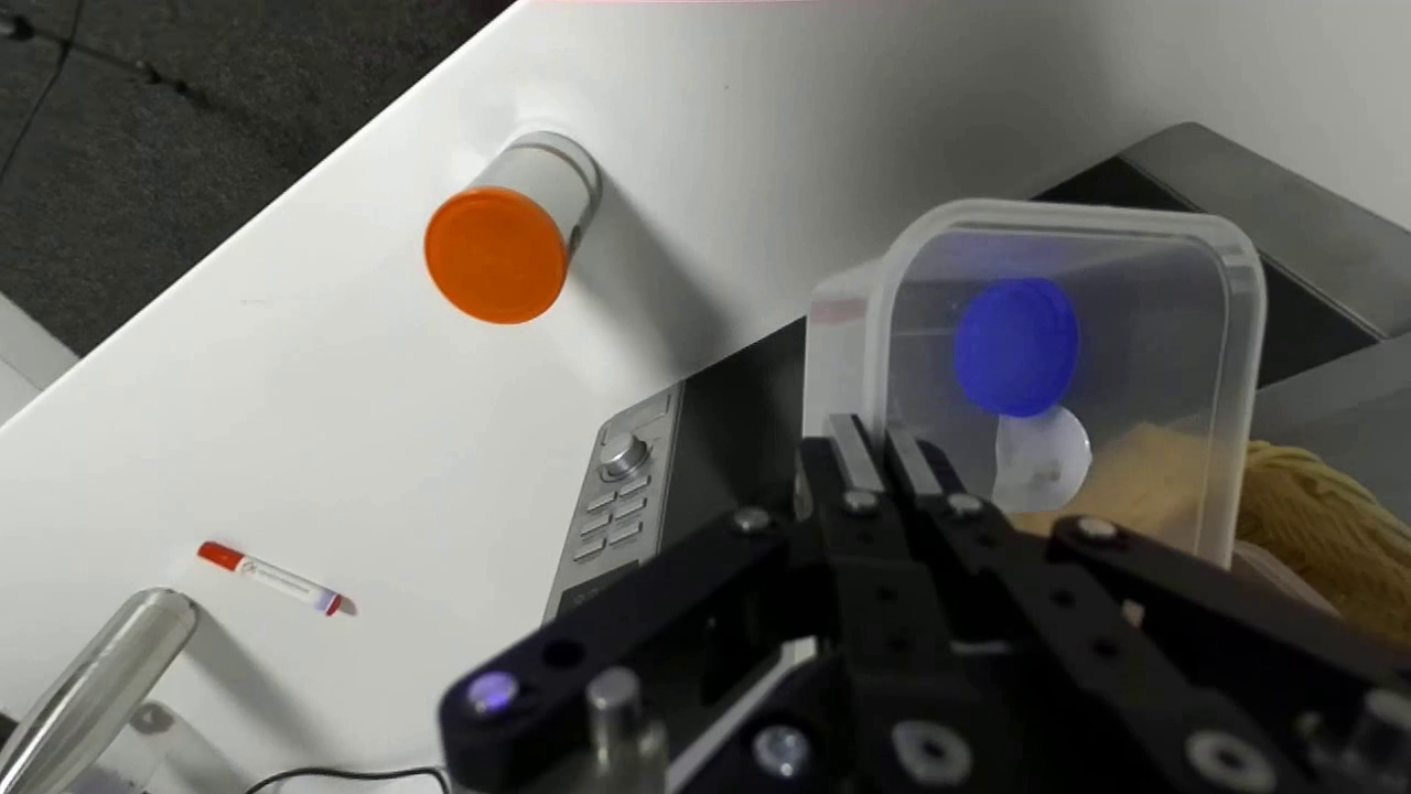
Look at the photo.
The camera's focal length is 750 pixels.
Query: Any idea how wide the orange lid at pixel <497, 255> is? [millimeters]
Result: 75 millimeters
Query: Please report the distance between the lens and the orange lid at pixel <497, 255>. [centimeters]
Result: 40.3 centimeters
